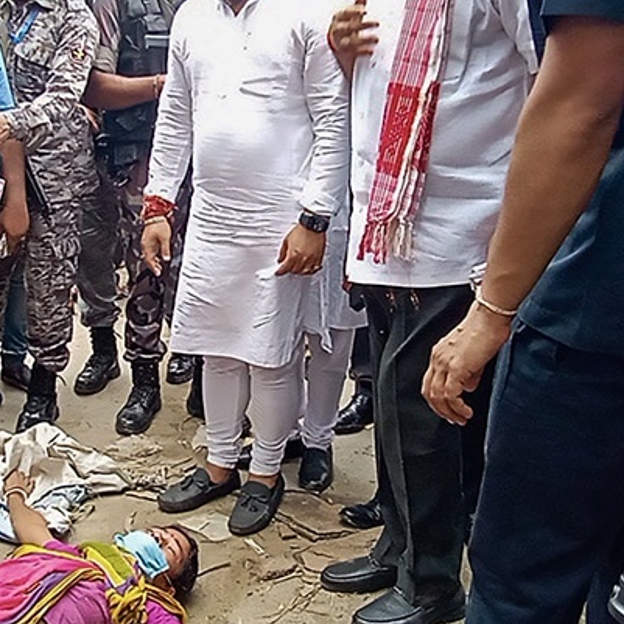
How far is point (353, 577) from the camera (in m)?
2.86
